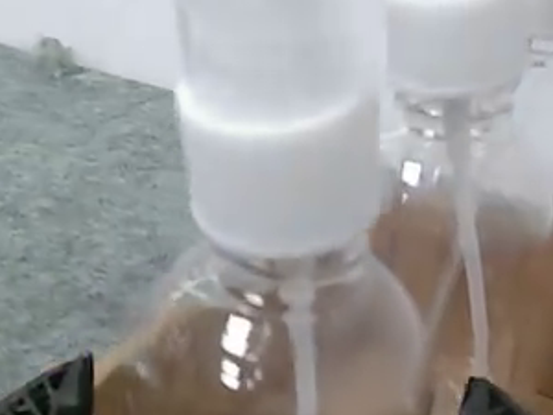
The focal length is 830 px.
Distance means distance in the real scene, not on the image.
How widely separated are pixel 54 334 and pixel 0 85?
232 millimetres

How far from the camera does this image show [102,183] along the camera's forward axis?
0.347 meters

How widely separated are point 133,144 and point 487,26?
26.5cm

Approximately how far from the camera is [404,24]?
0.459ft

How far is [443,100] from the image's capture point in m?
0.144

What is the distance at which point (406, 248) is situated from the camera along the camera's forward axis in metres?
0.165

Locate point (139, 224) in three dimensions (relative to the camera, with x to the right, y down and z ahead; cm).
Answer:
(-5.4, 0.6, 32.1)

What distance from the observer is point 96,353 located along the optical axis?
24.8 centimetres

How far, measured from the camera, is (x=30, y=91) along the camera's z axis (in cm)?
44.1

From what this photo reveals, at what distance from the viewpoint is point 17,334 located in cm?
25.3

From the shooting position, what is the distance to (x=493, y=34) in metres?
0.139

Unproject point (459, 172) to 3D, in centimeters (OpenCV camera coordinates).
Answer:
(3.3, -0.6, 15.6)

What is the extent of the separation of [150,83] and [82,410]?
365mm

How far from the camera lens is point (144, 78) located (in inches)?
18.24

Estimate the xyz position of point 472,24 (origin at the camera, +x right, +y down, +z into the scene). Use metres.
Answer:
(0.031, -0.029, 0.136)
